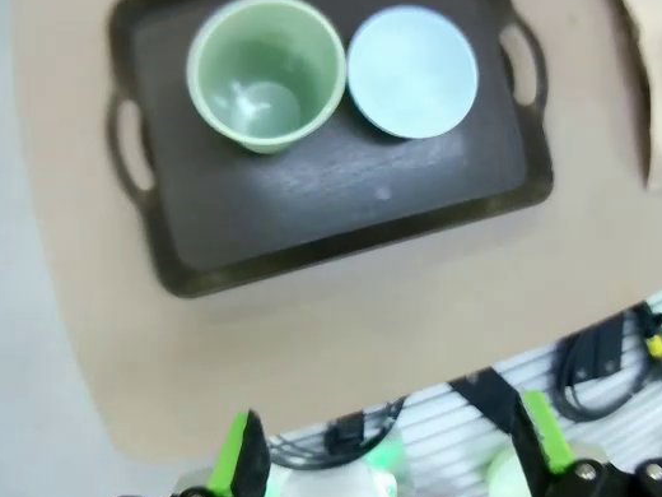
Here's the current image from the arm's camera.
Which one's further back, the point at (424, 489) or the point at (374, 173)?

The point at (424, 489).

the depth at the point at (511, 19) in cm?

About 40.5 cm from the camera.

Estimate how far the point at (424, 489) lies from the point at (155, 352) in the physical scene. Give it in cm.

Close to 46.1 cm.

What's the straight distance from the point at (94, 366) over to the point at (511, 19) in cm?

I get 53.7 cm.

